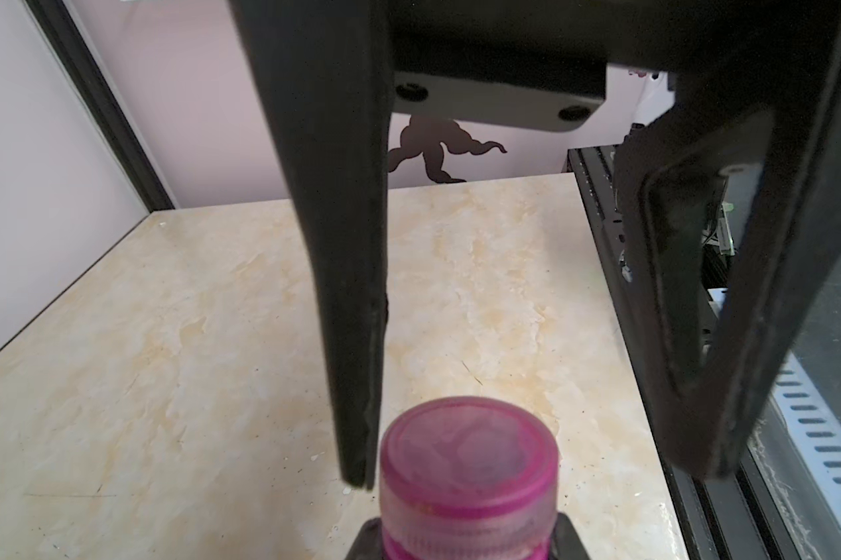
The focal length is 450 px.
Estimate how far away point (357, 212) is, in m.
0.060
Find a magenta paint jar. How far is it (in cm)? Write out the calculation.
Position in the image: (467, 450)
Endpoints: (383, 543), (548, 543)
Apparent size = 548 - 383 = 165 px
Real size: about 2.9 cm
Depth = focal length * real size / apparent size = 450 * 2.9 / 165 = 7.9 cm
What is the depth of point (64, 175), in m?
0.651
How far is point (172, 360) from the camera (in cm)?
47.3
